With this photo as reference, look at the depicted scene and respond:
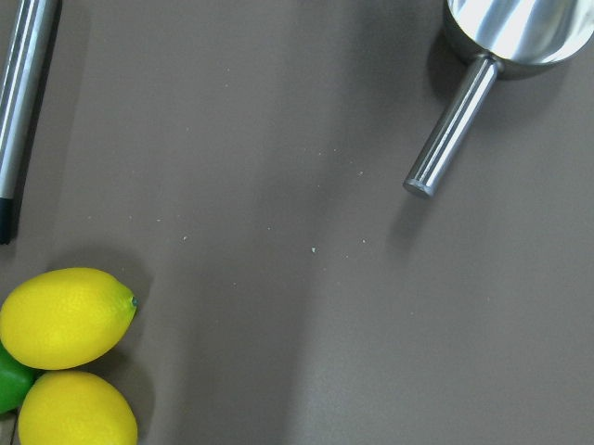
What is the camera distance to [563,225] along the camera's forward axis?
0.300 metres

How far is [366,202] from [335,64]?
105 mm

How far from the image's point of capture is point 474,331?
30.4 cm

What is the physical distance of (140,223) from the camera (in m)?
0.328

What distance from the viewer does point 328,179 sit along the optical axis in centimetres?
31.6

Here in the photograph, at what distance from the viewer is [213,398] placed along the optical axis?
0.319m

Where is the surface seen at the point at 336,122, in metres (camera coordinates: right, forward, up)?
(0.028, 0.317, 0.073)

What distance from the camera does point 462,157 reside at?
308mm

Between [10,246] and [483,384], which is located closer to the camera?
[483,384]

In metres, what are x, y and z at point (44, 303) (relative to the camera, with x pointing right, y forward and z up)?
(-0.162, 0.273, -0.053)

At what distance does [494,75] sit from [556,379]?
0.212 m

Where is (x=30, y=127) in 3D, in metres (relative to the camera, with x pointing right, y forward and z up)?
(-0.212, 0.338, 0.074)

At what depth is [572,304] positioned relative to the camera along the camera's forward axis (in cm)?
29.9

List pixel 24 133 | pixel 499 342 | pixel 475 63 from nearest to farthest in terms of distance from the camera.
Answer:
pixel 475 63 < pixel 499 342 < pixel 24 133

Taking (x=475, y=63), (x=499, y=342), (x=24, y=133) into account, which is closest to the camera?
(x=475, y=63)

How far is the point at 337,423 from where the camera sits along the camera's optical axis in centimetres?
31.0

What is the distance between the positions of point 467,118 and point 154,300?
0.829 ft

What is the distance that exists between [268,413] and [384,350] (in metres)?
0.097

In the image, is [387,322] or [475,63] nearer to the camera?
[475,63]

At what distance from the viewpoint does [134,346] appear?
0.326 meters

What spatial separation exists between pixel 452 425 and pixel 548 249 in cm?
14.2

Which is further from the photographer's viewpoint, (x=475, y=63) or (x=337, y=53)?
(x=337, y=53)

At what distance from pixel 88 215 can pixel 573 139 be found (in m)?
0.361
